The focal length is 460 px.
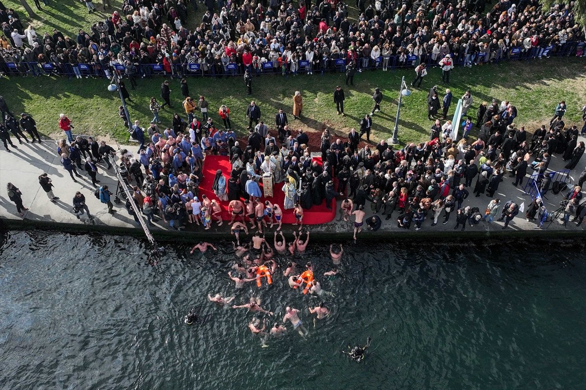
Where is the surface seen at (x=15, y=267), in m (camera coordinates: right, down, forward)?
(-12.35, 3.25, 20.42)

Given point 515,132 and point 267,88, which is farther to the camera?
point 267,88

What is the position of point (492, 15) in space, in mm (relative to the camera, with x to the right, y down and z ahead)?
(13056, -11717, 29969)

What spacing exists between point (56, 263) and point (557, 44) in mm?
30829

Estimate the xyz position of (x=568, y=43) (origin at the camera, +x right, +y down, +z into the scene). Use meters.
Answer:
(17.23, -9.48, 28.69)

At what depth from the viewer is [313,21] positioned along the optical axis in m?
30.9

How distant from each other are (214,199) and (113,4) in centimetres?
2149

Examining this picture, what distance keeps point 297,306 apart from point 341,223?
15.0ft

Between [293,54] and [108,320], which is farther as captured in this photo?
[293,54]

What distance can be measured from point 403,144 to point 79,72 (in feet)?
67.2

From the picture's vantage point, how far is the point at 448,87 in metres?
27.6

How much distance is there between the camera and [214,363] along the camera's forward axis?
56.0ft

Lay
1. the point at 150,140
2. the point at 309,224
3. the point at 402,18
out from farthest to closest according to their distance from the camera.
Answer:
the point at 402,18 → the point at 150,140 → the point at 309,224

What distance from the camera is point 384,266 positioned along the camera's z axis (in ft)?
65.4

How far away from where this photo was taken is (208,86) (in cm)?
2841

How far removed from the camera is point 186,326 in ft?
59.5

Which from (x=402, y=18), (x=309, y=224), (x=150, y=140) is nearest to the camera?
(x=309, y=224)

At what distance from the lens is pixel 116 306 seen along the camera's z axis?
61.9 feet

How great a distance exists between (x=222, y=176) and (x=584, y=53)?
2449 centimetres

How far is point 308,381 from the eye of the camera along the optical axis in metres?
16.5

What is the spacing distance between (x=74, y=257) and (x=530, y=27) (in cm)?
2907

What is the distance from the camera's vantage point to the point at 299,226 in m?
21.0

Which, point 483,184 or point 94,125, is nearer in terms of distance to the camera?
point 483,184
